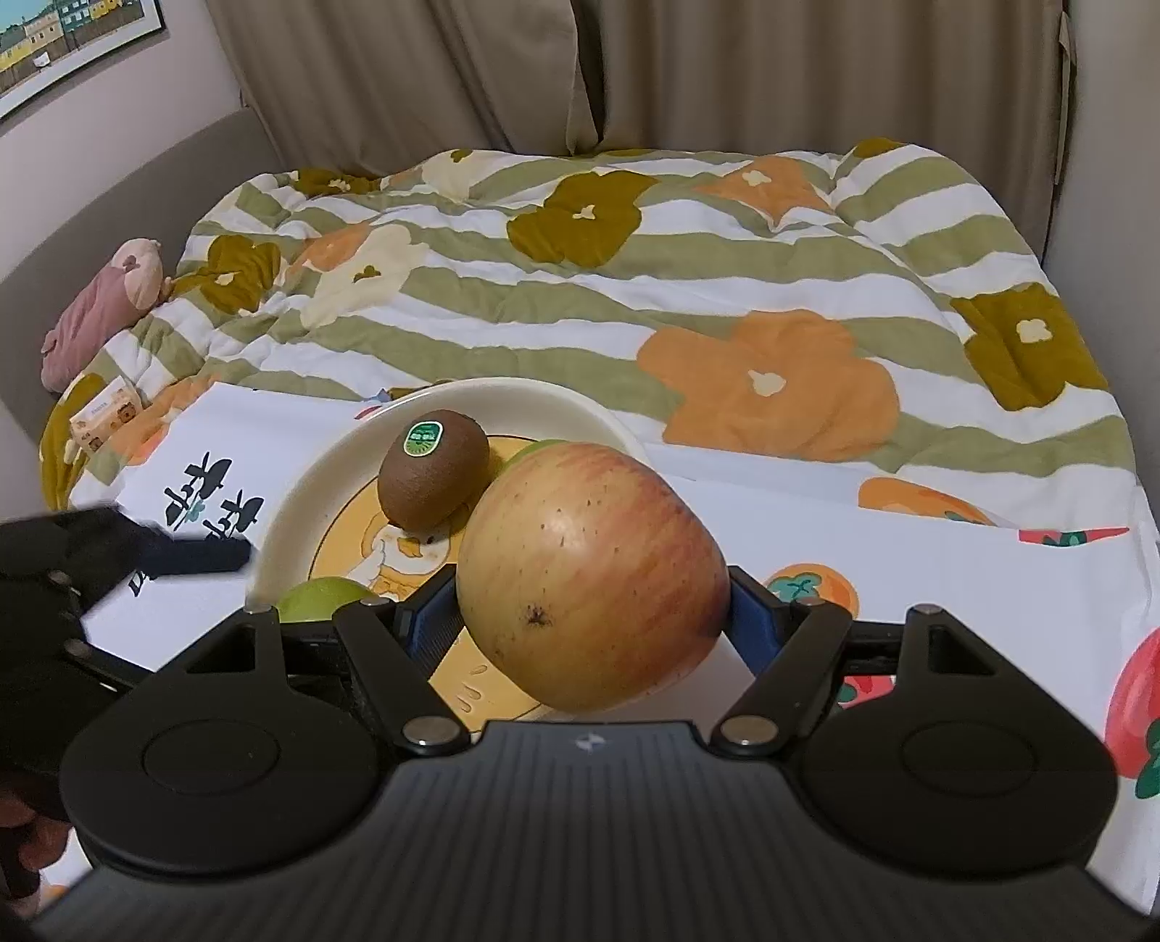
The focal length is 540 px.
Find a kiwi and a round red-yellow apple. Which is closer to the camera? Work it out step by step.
Kiwi: at (436, 462), depth ≈ 24.1 cm
Round red-yellow apple: at (589, 583), depth ≈ 9.8 cm
Comparison: 9.8 < 24.1
Answer: round red-yellow apple
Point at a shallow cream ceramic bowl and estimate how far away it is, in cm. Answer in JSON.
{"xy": [505, 406], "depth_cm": 28.2}
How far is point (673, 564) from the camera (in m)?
0.10
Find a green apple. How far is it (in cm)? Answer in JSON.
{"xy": [312, 600], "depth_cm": 18.1}
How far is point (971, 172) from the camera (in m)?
0.84
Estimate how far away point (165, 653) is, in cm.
23.1
